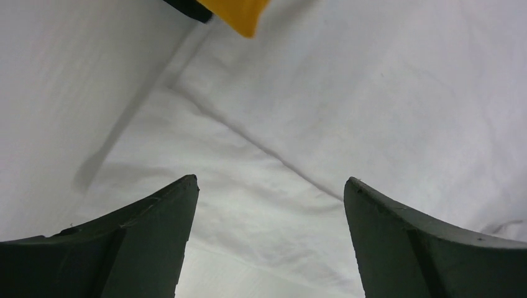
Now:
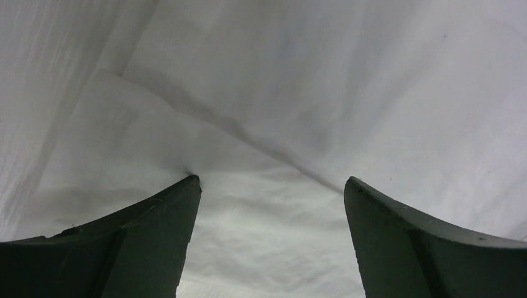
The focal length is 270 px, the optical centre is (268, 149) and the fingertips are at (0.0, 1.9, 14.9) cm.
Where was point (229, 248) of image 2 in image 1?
[228, 224]
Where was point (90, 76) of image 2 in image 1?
[152, 87]
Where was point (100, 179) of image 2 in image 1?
[148, 159]
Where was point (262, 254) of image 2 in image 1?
[253, 232]
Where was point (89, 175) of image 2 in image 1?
[141, 156]
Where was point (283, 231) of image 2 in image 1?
[270, 214]
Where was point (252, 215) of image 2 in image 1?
[247, 197]
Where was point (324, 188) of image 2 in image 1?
[302, 179]
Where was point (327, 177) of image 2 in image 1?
[304, 170]
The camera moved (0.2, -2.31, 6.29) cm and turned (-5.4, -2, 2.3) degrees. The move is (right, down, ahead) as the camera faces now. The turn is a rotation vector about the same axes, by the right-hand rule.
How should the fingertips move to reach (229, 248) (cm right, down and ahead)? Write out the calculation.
In image 1: (228, 224)
Lens distortion: small
With the camera's turn undone = (228, 224) rotated by (5.4, 2, -2.3) degrees = (241, 198)
Shift in y = 198 − 248 = -50 px
Pixels from centre = 198 − 149 = 49 px
Depth = (focal length × move down − pixels from centre × move ahead) ÷ shift = (270 × (-2.31) − 49 × 6.29) ÷ (-50) = (-623.7 − 308.21) ÷ (-50) = -931.91 ÷ (-50) = 18.6 cm
Right of the camera = (x − centre x) × depth ÷ focal length = (229 − 268) × 18.6 ÷ 270 = -2.7 cm
Down from the camera = (y − centre y) × depth ÷ focal length = (248 − 149) × 18.6 ÷ 270 = 6.8 cm
Offset = (right, down, depth) − fingertips = (-2.7, 6.8, 18.6) − (0.0, 1.9, 14.9) = (-2.7, 4.9, 3.7) cm
Is that point where the fingertips would close? no
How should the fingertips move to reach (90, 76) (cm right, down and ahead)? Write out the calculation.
In image 1: (152, 87)
Lens distortion: small
With the camera's turn undone = (152, 87) rotated by (5.4, 2, -2.3) degrees = (157, 65)
Shift in x = 157 − 90 = 67 px
Pixels from centre = 157 − 268 = -111 px
Depth = (focal length × move right − pixels from centre × move ahead) ÷ shift = (270 × 0.2 − (-111) × 6.29) ÷ 67 = (54 − (-698.19)) ÷ 67 = 752.19 ÷ 67 = 11.2 cm
Right of the camera = (x − centre x) × depth ÷ focal length = (90 − 268) × 11.2 ÷ 270 = -7.4 cm
Down from the camera = (y − centre y) × depth ÷ focal length = (76 − 149) × 11.2 ÷ 270 = -3.0 cm
Offset = (right, down, depth) − fingertips = (-7.4, -3.0, 11.2) − (0.0, 1.9, 14.9) = (-7.4, -4.9, -3.7) cm
Is that point where the fingertips would close? no
